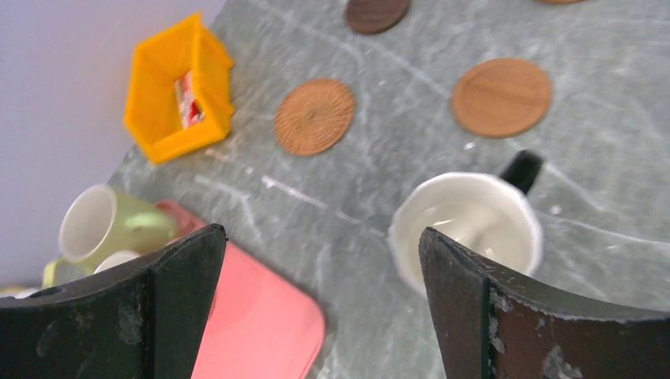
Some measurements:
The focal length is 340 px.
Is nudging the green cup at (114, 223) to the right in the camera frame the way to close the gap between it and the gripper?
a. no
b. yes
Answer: b
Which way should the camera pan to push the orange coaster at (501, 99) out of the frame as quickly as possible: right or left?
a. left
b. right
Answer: a
